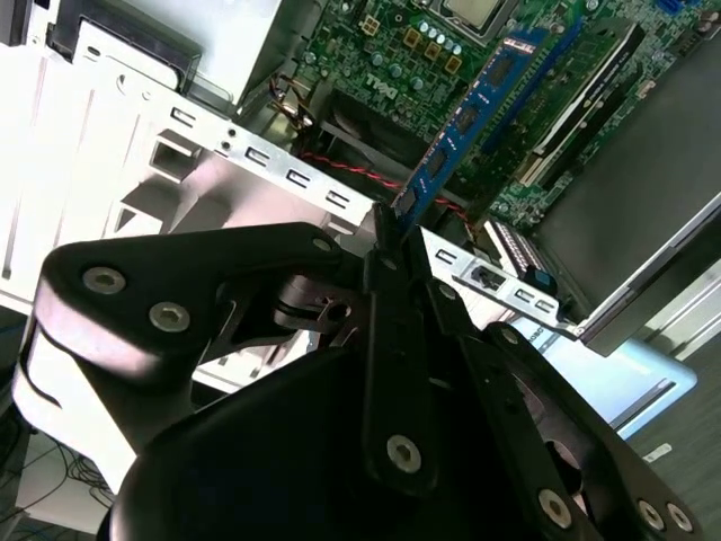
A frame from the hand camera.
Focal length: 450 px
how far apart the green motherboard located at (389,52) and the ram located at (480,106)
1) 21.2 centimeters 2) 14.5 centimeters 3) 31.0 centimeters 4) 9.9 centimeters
1)
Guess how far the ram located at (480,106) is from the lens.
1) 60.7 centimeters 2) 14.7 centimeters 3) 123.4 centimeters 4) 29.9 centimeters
2)
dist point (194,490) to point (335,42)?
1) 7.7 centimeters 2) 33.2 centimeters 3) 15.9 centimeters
2)
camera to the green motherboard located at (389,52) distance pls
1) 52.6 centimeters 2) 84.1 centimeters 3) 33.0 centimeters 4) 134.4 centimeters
3)
